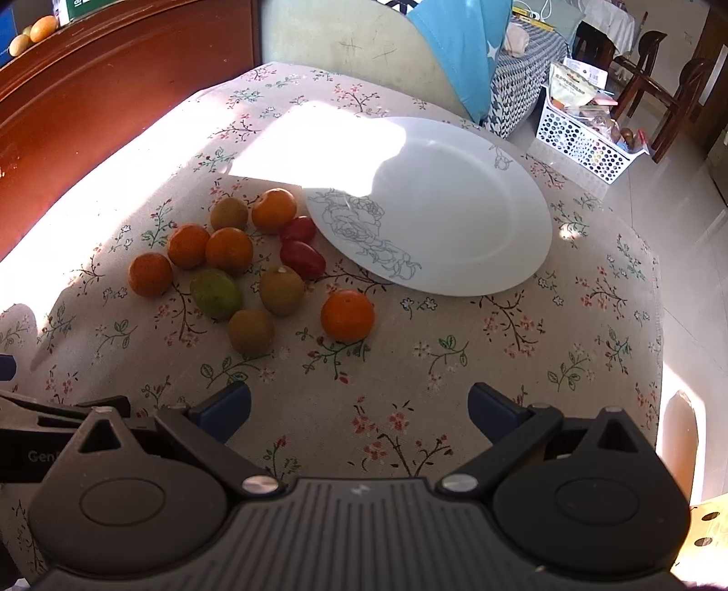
**Question:** The fruits seen at column 228, row 268 and the table seen at column 455, row 387: distance?
**Answer:** 15.5 centimetres.

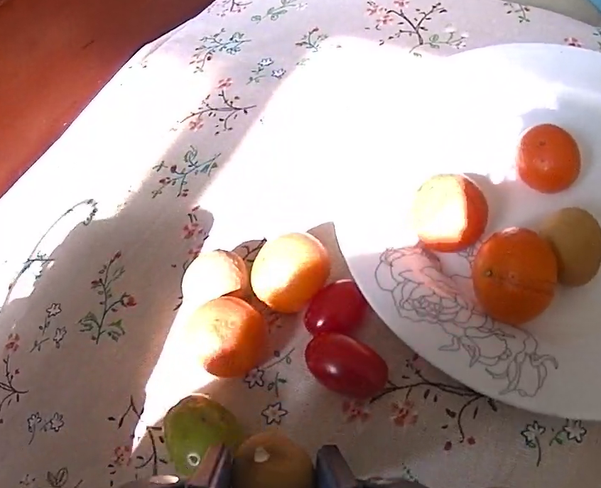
**Question:** The green fruit seen at column 199, row 427 and pixel column 466, row 60: distance?
**Answer:** 22.6 centimetres.

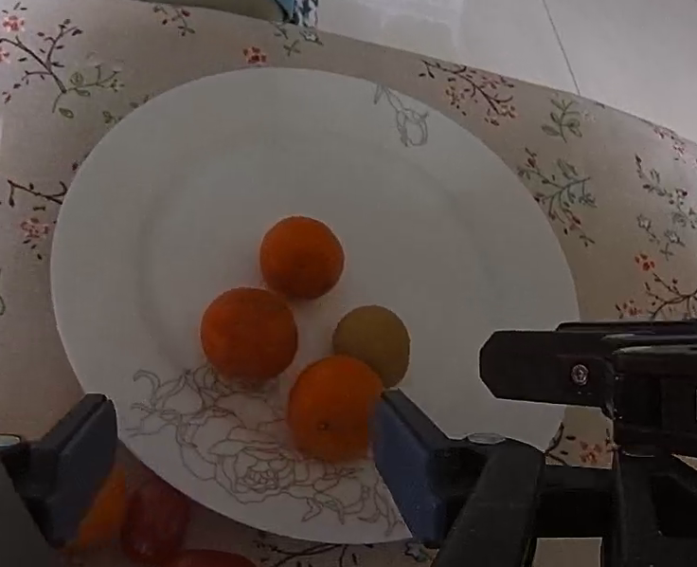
**Question:** The plate seen at column 482, row 192 and pixel column 539, row 479: distance?
**Answer:** 22.6 centimetres.

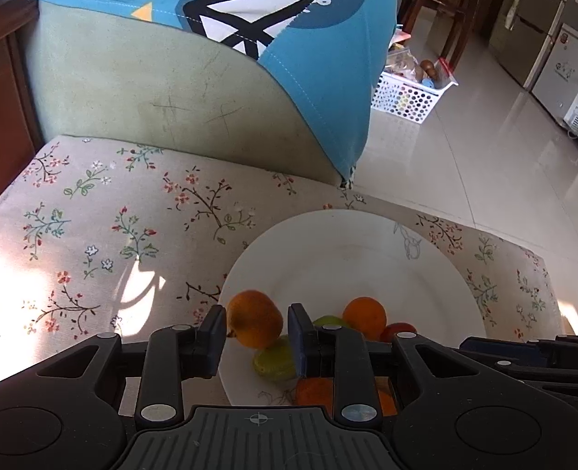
**Question:** Pixel column 149, row 282 and pixel column 85, row 382: distance?
**Answer:** 16.4 centimetres.

